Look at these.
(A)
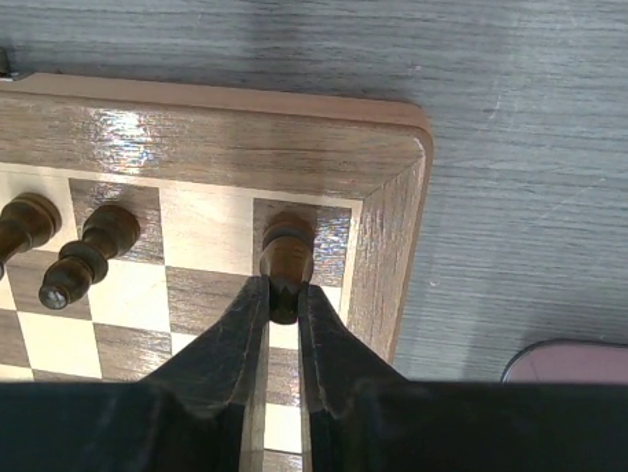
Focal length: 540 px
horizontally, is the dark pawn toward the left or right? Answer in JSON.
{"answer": "left"}
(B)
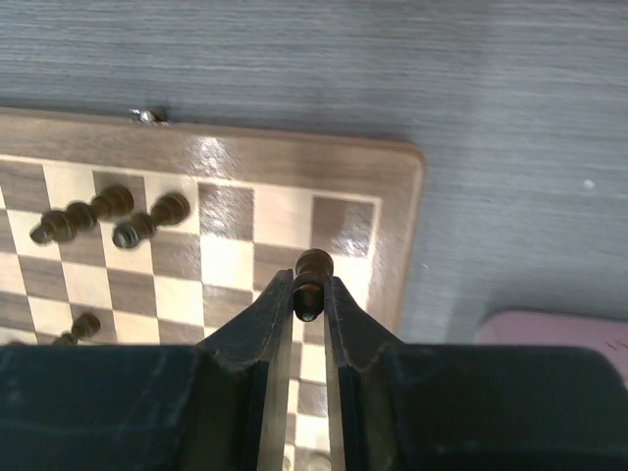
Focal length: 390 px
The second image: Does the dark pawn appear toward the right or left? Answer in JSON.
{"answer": "left"}
